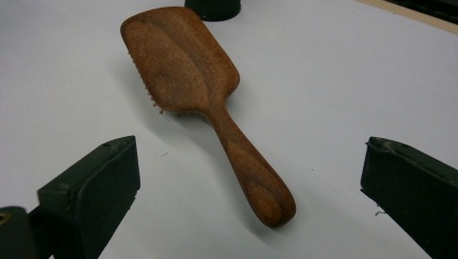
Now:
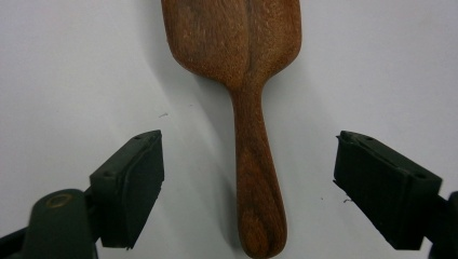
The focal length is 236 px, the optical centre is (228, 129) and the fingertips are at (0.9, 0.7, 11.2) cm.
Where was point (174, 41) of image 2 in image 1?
[157, 96]
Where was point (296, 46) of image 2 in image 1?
[235, 74]
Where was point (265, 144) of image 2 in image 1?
[241, 135]
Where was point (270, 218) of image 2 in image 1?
[269, 182]
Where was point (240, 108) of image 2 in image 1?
[214, 118]
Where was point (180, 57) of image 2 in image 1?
[164, 103]
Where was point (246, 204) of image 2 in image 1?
[247, 179]
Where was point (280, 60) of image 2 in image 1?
[228, 84]
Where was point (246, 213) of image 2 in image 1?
[250, 186]
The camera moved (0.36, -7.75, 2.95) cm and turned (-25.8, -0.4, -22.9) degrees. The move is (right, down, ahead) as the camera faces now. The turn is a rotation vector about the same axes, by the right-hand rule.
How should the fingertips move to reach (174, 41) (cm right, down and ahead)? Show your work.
Match in image 1: (157, 96)
Lens distortion: small
Without the rotation = (157, 96) rotated by (25.8, 0.4, 22.9) degrees = (190, -59)
Disparity in y = -59 - 41 = -100 px
Pixels from centre = -59 - 129 = -188 px
Depth = (focal length · move down - pixels from centre · move ahead) / disparity = (236 · (-7.75) - (-188) · 2.95) / (-100) = (-1829 - (-554.6)) / (-100) = -1274.4 / (-100) = 12.7 cm
Right of the camera = (x - centre x) · depth / focal length = (174 - 228) · 12.7 / 236 = -2.9 cm
Down from the camera = (y - centre y) · depth / focal length = (41 - 129) · 12.7 / 236 = -4.7 cm
Offset = (right, down, depth) - fingertips = (-2.9, -4.7, 12.7) - (0.9, 0.7, 11.2) = (-3.8, -5.4, 1.5) cm
Would closing now pinch that exact spot? no
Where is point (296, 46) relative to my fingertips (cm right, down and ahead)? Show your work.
Match in image 1: (235, 74)
Lens distortion: small
Without the rotation = (235, 74) rotated by (25.8, 0.4, 22.9) degrees = (289, -48)
Disparity in y = -48 - 46 = -94 px
Pixels from centre = -48 - 129 = -177 px
Depth = (focal length · move down - pixels from centre · move ahead) / disparity = (236 · (-7.75) - (-177) · 2.95) / (-94) = (-1829 - (-522.15)) / (-94) = -1306.85 / (-94) = 13.9 cm
Right of the camera = (x - centre x) · depth / focal length = (296 - 228) · 13.9 / 236 = 4.0 cm
Down from the camera = (y - centre y) · depth / focal length = (46 - 129) · 13.9 / 236 = -4.9 cm
Offset = (right, down, depth) - fingertips = (4.0, -4.9, 13.9) - (0.9, 0.7, 11.2) = (3.1, -5.6, 2.7) cm
Would closing now pinch that exact spot? no
